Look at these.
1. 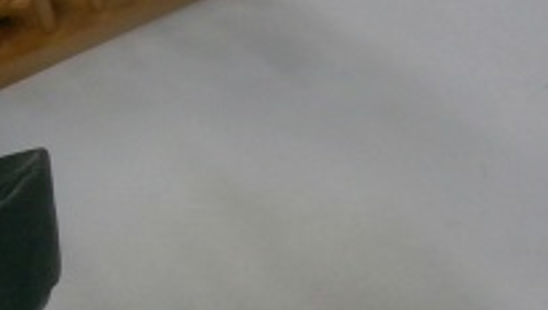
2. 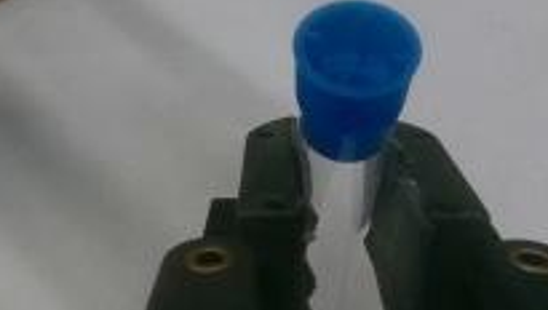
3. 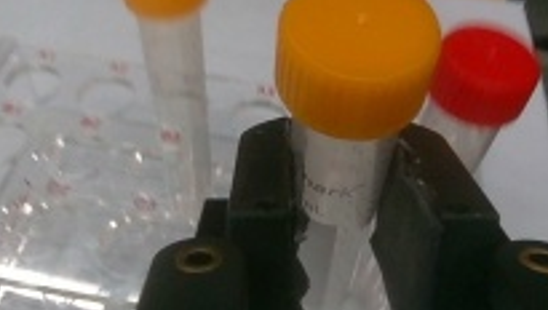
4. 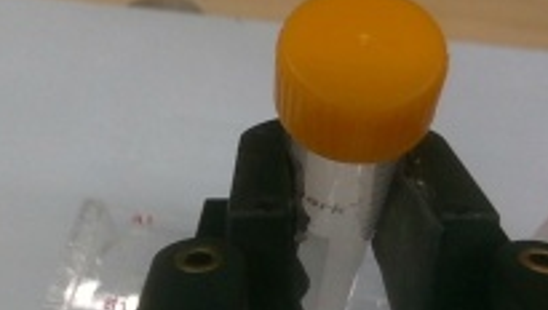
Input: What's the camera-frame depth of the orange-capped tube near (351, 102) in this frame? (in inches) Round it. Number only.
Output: 2
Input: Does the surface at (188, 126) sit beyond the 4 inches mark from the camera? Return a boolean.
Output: true
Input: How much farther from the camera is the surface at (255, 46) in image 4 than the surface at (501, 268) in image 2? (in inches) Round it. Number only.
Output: 9
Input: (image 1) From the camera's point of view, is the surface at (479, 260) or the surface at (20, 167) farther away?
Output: surface at (479, 260)
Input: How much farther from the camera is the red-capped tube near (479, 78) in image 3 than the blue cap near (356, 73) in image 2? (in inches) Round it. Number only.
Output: 2
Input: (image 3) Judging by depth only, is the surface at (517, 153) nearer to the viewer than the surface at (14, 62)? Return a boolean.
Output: false
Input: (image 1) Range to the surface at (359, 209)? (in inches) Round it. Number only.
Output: 10
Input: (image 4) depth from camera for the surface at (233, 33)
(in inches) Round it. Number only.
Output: 12
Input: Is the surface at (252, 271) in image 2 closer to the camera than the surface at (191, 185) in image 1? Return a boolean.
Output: true
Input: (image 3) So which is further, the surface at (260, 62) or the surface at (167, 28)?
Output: surface at (260, 62)
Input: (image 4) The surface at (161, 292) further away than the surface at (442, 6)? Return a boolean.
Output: false
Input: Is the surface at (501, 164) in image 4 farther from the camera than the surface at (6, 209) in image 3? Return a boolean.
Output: true
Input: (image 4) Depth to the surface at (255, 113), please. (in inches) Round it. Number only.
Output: 11
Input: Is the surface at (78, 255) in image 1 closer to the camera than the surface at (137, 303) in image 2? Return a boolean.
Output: false
